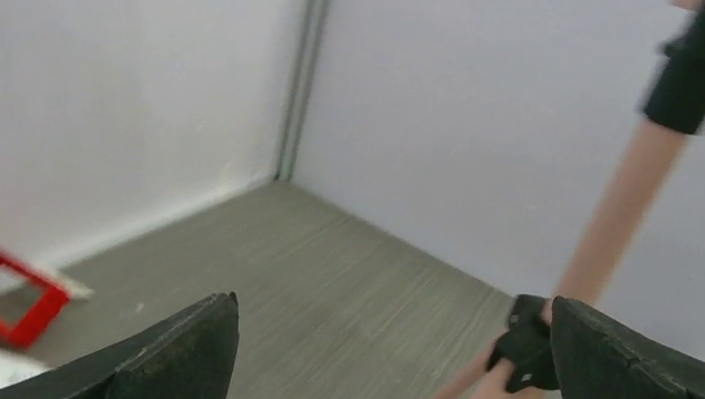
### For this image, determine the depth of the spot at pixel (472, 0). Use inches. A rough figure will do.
It's about 30 in away.

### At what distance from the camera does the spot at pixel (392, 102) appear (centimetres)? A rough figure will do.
Around 87 cm.

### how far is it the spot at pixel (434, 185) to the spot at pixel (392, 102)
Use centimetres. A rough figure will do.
Around 14 cm, point to point.

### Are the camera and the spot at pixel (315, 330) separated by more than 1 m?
No

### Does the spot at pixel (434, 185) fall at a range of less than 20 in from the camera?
No

